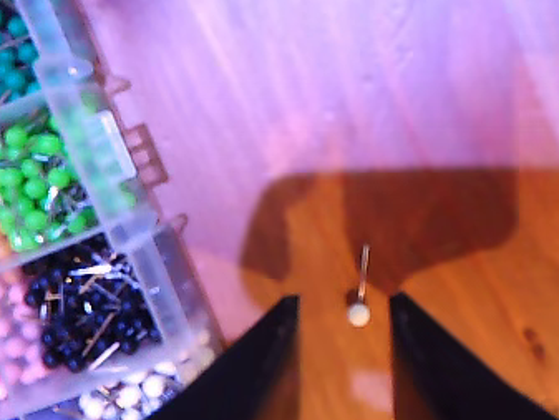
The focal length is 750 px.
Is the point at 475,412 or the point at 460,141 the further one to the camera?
the point at 460,141

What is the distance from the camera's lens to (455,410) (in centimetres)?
9.1

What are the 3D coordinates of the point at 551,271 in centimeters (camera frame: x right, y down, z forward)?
(4.9, 1.1, 13.4)

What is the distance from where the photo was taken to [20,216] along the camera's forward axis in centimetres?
14.2

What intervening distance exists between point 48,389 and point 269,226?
5.1cm

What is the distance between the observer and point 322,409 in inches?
5.84

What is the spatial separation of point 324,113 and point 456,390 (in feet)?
0.193

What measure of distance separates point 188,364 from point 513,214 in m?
0.065

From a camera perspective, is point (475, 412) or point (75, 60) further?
point (75, 60)

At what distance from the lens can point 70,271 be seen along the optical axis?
144 millimetres

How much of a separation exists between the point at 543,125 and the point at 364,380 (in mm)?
58

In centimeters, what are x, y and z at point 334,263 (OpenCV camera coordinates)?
(1.0, 1.0, 14.2)

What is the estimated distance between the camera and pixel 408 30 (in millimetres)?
130

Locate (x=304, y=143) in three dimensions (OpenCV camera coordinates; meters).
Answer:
(0.005, -0.012, 0.138)

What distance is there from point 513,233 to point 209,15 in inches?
2.68

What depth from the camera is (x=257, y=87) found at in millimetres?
138

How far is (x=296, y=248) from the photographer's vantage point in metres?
0.143

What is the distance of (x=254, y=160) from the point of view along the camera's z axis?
14.1 centimetres

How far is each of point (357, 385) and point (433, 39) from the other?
67mm

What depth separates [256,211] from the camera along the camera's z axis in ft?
0.468
